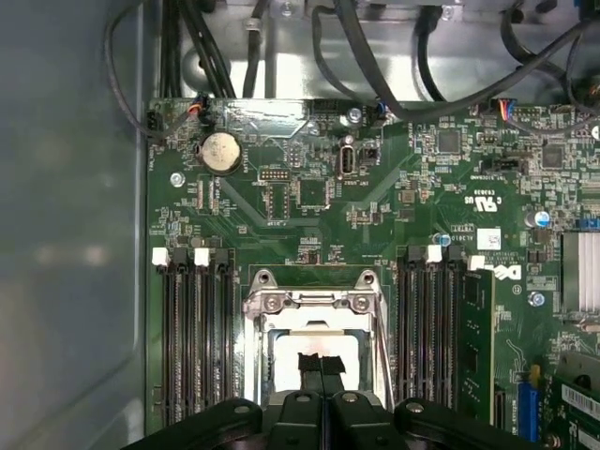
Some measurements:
The range from the camera to the spot at pixel column 363, row 328 is 19 cm.
Seen from the camera, the bright steel socket bracket at column 314, row 302 lies at a depth of 20 cm.
In the real scene, the dark green motherboard at column 375, row 197 and the spot at pixel column 189, row 22 are separated by 14 cm, point to point.
In the real scene, the bright steel socket bracket at column 314, row 302 and the spot at pixel column 291, row 75 are separated by 13 cm, point to point.
